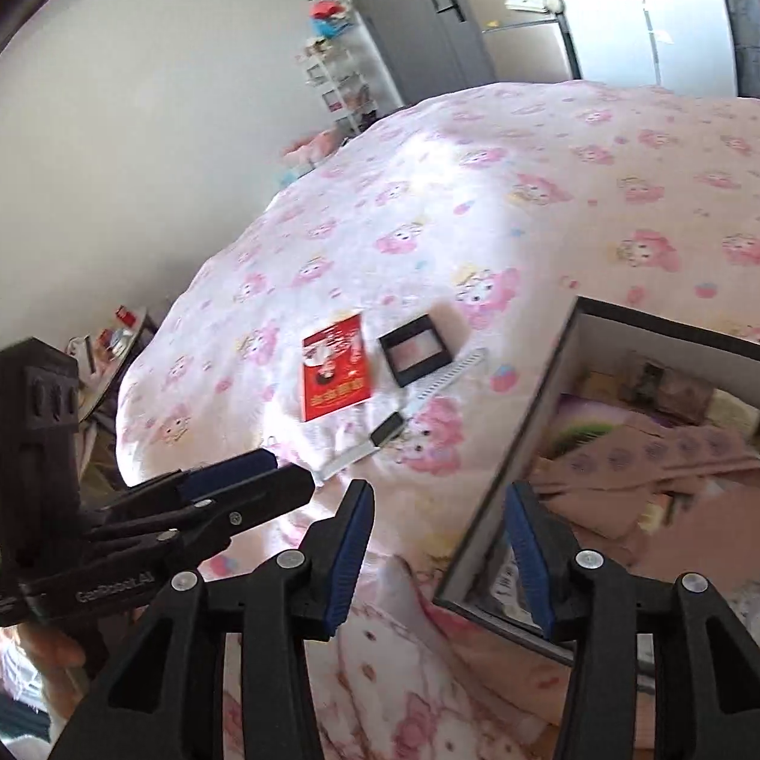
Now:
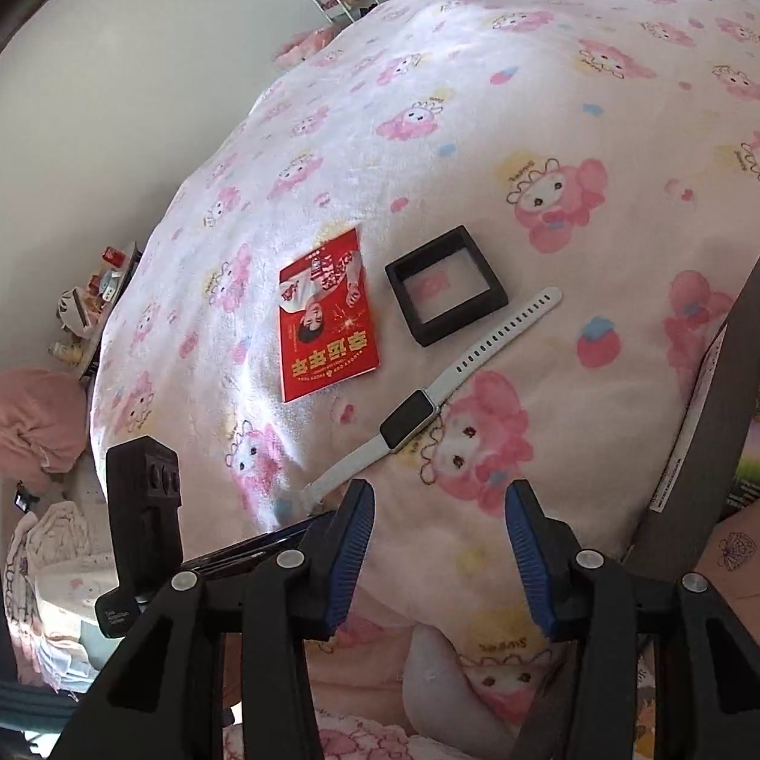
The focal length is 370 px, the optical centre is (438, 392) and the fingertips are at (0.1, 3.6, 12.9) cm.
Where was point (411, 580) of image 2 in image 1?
[384, 524]
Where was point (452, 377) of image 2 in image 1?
[417, 403]
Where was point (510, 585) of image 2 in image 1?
[449, 516]
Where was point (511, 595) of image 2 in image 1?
[450, 523]
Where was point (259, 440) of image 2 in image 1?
[281, 449]
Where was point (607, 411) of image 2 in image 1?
[507, 413]
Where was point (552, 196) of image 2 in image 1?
[485, 294]
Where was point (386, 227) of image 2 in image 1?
[379, 314]
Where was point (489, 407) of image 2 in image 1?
[438, 418]
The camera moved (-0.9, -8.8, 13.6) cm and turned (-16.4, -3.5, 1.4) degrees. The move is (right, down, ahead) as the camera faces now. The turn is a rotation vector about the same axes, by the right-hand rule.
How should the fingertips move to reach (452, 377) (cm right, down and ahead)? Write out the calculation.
Match in image 1: (417, 403)
Lens distortion: small
Corrected for the turn = (417, 403) rotated by (16.4, 3.5, -1.4) degrees = (438, 295)
Parallax in y = 295 - 377 = -82 px
Pixels from centre = 295 - 392 = -97 px
Depth = (focal length × move down - pixels from centre × move ahead) / parallax = (370 × (-8.8) - (-97) × 13.6) / (-82) = (-3256 - (-1319.2)) / (-82) = -1936.8 / (-82) = 23.6 cm
Right of the camera = (x - centre x) × depth / focal length = (452 - 438) × 23.6 / 370 = 0.9 cm
Down from the camera = (y - centre y) × depth / focal length = (377 - 392) × 23.6 / 370 = -1.0 cm
From the fingertips = (right, down, depth) - fingertips = (0.9, -1.0, 23.6) - (0.1, 3.6, 12.9) = (0.8, -4.6, 10.7) cm
Is that point where the fingertips would close? no
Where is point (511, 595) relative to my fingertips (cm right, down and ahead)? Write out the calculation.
Match in image 1: (450, 523)
Lens distortion: too large to triangulate
Estimated depth ≈ 17.8 cm
Right of the camera ≈ 4.0 cm
Down from the camera ≈ 11.1 cm
From the fingertips = (right, down, depth) - fingertips = (4.0, 11.1, 17.8) - (0.1, 3.6, 12.9) = (3.9, 7.5, 4.9) cm
Is that point where the fingertips would close? no
